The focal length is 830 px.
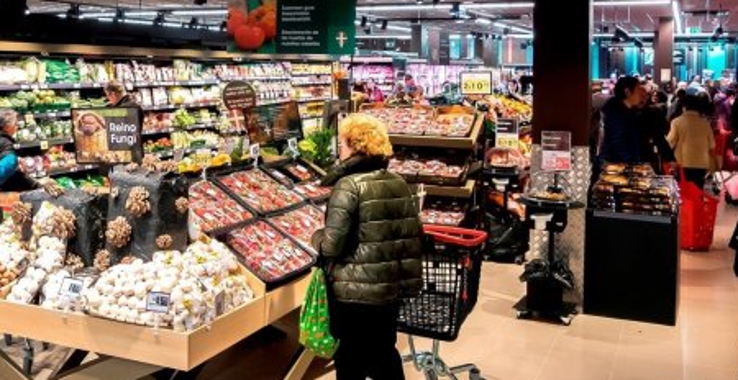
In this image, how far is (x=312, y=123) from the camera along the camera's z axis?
45.1 ft

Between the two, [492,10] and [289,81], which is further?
[492,10]

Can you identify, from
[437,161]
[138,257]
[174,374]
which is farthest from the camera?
[437,161]

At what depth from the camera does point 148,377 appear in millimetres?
3979

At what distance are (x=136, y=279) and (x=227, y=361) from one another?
76.7 inches

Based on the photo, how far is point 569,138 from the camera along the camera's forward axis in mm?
6191

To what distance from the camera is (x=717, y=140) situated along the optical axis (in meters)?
12.9

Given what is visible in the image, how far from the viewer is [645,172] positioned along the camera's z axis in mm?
6541

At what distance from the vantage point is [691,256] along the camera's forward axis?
8148mm

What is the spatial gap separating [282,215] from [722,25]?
25880 mm

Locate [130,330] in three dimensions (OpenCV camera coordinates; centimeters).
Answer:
(-93, 55, 332)

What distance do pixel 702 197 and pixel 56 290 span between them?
6.62 metres

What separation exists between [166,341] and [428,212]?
454cm

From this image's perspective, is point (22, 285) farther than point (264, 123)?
No

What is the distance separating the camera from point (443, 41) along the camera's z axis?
109 feet

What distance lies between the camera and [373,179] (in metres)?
3.61

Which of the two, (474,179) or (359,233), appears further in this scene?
(474,179)

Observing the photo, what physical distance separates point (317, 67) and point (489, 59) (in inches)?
760

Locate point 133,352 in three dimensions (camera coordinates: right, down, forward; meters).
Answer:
(-0.92, 0.64, 3.33)

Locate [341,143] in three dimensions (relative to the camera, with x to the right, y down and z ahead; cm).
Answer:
(-12, -21, 377)

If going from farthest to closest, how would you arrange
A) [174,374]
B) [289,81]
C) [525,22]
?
1. [525,22]
2. [289,81]
3. [174,374]

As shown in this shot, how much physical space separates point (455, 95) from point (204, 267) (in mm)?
9545

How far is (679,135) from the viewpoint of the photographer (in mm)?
8681
